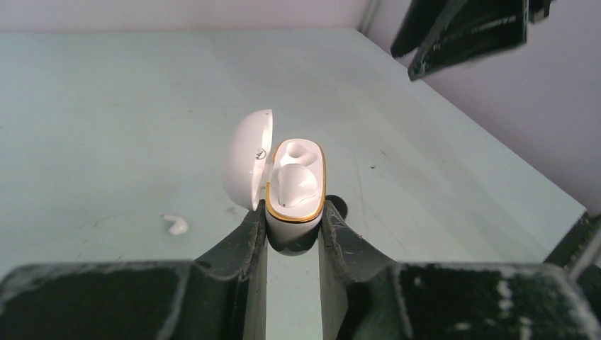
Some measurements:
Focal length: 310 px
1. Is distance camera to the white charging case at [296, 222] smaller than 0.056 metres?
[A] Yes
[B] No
B
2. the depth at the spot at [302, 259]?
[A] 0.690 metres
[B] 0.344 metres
B
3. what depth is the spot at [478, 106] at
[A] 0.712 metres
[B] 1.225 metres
A
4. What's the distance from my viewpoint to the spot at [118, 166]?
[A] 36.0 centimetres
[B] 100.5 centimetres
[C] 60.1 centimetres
A
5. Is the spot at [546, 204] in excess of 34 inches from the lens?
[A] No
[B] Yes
A
